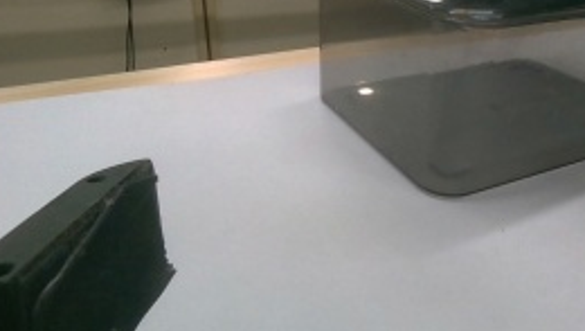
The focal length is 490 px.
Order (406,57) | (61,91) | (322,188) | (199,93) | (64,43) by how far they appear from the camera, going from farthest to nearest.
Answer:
(64,43) > (61,91) > (199,93) > (322,188) > (406,57)

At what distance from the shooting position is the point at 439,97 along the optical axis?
0.232 metres

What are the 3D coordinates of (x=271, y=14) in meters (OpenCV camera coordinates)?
(-0.066, -0.484, 1.563)

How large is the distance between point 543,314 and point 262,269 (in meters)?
0.119

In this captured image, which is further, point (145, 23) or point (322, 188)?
point (145, 23)

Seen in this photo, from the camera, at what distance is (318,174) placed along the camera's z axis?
0.927 ft

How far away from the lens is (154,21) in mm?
1417

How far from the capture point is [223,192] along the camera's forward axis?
0.269 metres

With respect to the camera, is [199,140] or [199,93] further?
[199,93]

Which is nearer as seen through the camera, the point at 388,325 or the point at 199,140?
the point at 388,325

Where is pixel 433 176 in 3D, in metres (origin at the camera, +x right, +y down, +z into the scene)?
(0.075, 0.006, 0.254)

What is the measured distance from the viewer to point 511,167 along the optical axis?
261 millimetres

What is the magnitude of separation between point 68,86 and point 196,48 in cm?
109.9

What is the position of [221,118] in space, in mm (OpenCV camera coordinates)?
(-48, -33, 344)

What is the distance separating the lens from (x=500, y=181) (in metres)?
0.262

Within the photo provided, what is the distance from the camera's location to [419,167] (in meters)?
0.260

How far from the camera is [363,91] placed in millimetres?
300

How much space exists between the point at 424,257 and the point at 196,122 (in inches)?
7.37

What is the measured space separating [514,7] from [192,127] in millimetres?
212

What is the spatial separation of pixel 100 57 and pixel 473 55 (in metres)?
1.362

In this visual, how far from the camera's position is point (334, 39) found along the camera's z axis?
320 millimetres

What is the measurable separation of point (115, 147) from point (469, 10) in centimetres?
22.2

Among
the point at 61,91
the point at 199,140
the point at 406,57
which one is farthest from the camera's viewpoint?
the point at 61,91
